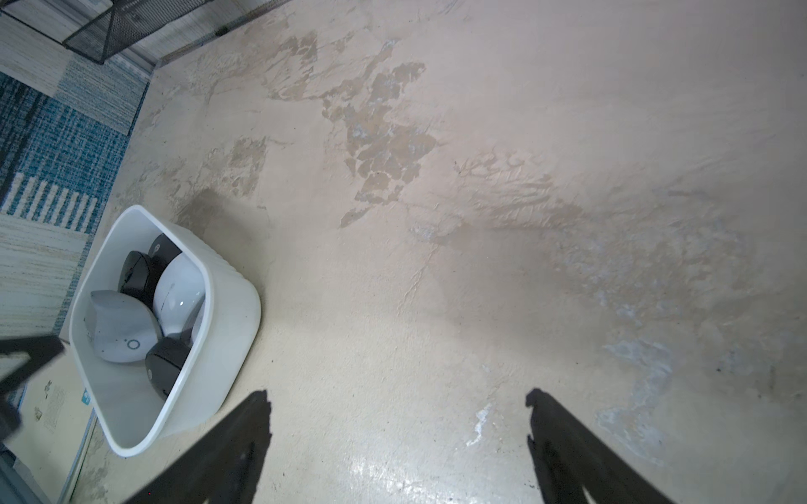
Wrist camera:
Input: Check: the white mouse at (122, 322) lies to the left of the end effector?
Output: Yes
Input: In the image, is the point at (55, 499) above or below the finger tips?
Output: Below
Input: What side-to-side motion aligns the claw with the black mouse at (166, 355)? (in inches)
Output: left 9.2
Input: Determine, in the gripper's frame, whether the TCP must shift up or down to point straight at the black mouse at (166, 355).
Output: down
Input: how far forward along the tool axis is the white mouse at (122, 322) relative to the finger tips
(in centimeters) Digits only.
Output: 17.3
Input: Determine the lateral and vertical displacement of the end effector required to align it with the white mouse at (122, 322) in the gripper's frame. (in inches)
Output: left 11.8, then down 4.5
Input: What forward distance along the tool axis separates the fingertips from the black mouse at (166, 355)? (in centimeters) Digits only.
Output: 14.5
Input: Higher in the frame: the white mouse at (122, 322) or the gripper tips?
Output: The white mouse at (122, 322)
